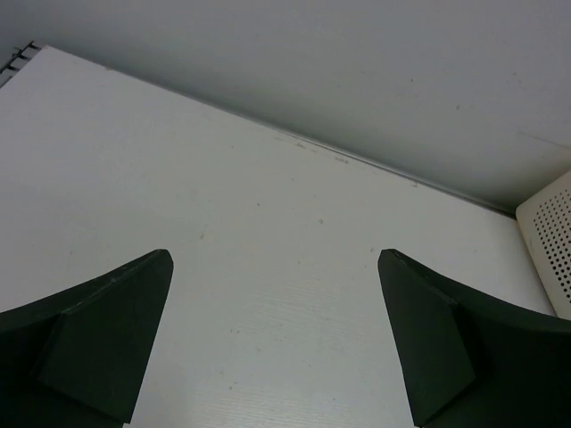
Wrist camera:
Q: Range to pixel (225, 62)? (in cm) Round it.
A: Looks like 56 cm.
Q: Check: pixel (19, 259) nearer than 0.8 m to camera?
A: Yes
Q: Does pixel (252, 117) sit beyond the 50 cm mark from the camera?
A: Yes
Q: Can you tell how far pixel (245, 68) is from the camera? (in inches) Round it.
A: Approximately 22 in.
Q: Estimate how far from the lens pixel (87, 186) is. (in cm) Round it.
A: The depth is 42 cm.
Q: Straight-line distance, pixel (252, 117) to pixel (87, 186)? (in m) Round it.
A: I'd say 0.31 m.
